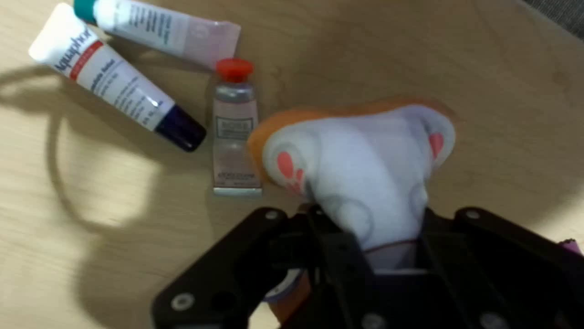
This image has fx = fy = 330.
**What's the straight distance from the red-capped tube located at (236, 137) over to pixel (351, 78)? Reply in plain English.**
The estimated distance from pixel (351, 78) to the red-capped tube located at (236, 137) is 6.8 centimeters.

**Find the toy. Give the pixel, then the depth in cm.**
(360, 160), 12.8 centimeters

